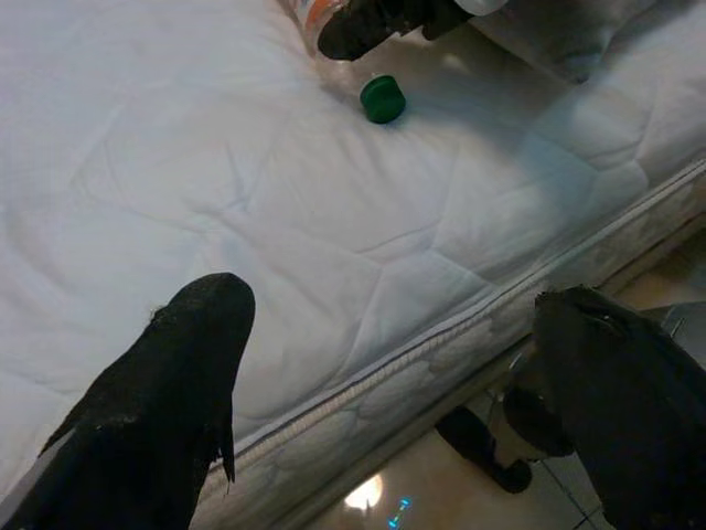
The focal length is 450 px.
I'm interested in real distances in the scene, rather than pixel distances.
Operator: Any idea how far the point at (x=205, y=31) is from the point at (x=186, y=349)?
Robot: about 34.3 centimetres
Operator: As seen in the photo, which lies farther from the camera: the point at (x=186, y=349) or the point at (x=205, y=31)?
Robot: the point at (x=205, y=31)
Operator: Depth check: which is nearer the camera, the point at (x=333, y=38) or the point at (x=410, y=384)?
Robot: the point at (x=333, y=38)
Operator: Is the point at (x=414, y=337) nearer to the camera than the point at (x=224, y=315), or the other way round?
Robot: the point at (x=224, y=315)
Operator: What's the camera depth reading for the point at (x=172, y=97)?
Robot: about 30.7 centimetres
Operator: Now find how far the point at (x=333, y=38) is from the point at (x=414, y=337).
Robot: about 20.4 centimetres
